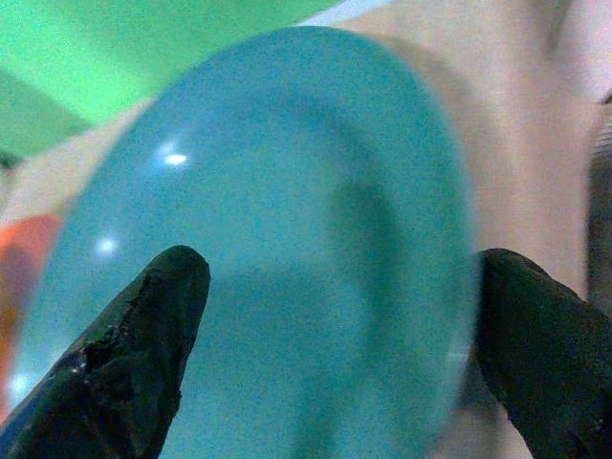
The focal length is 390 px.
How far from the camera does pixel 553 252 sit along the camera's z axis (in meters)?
0.106

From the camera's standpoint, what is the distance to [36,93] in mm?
298

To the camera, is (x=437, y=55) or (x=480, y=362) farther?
(x=437, y=55)

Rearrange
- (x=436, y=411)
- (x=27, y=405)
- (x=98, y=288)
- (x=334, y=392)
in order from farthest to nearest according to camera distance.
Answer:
(x=98, y=288)
(x=334, y=392)
(x=436, y=411)
(x=27, y=405)

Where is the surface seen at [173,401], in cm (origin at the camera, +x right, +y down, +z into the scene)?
(-2.6, 3.4, 7.5)

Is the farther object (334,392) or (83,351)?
(334,392)

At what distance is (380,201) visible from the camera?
124 millimetres

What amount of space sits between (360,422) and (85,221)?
184 millimetres

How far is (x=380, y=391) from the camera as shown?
3.96 inches

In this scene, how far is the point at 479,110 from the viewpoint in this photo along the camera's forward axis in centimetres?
13.1

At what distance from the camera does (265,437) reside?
12.3 cm

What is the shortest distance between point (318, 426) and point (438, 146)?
3.47 inches

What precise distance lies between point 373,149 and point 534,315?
2.80 inches

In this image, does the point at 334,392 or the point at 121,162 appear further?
the point at 121,162

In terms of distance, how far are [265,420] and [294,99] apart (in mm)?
122

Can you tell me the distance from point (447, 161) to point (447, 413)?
0.061 meters

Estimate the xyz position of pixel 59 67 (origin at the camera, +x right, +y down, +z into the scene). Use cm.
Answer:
(-17.9, -11.5, 27.4)

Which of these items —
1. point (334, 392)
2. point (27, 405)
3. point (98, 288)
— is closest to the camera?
point (27, 405)

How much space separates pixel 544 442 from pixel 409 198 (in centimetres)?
6.3

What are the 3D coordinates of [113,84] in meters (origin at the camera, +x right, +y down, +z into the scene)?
(-0.145, -0.106, 0.284)

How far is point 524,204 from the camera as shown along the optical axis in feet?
0.366

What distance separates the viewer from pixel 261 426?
0.125 meters

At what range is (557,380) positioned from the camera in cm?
6.7
